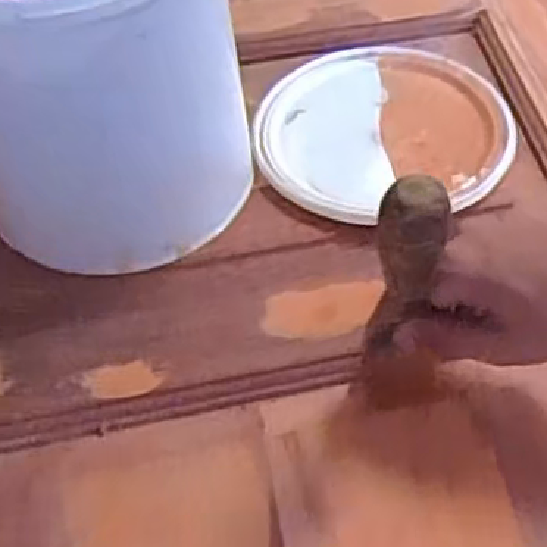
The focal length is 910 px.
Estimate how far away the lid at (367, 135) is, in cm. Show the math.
Opposite edges: (251, 132), (518, 132)
Physical size ≈ 18.7 cm
Size in the image = 518 - 251 = 267 px
Depth = focal length · physical size / size in the image = 910 · 18.7 / 267 = 63.7 cm
